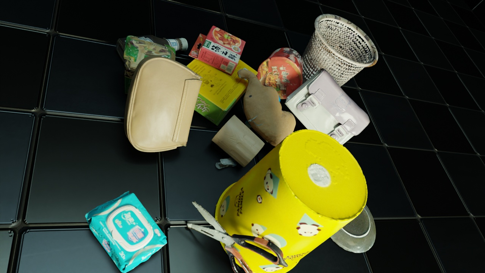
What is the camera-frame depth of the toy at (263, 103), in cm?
91.3
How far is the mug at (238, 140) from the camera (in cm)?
86.7
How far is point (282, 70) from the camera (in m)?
1.00
